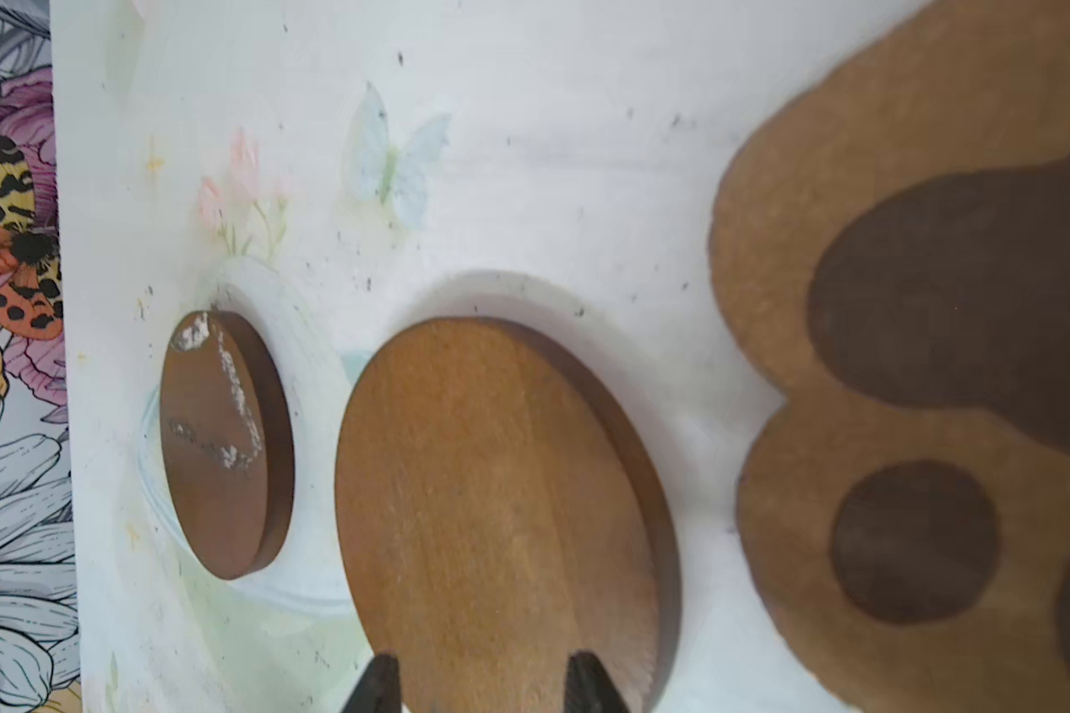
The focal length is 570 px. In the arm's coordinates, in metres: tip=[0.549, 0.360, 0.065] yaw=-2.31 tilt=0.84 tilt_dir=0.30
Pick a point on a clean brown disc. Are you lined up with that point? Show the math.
Clean brown disc: at (505, 518)
Where the gripper would land if lowered straight down: (586, 606)
Gap right in the picture ≈ -0.022 m
Gap up in the picture ≈ 0.012 m
Picture right, in the arm's axes = (cos(yaw), sin(yaw)) = (cos(-2.31), sin(-2.31)) = (-0.674, -0.739)
Picture up, in the arm's axes = (-sin(yaw), cos(yaw)) = (0.739, -0.674)
Move = gap right × picture right + gap up × picture up = -0.022 × (-0.674, -0.739) + 0.012 × (0.739, -0.674) = (0.024, 0.008) m
New position = tip + move = (0.549, 0.360) + (0.024, 0.008) = (0.573, 0.368) m
Length of the move = √(0.024² + 0.008²) = 0.025 m
Lined up (within 0.02 m)? 0.025 ≥ 0.02, so no
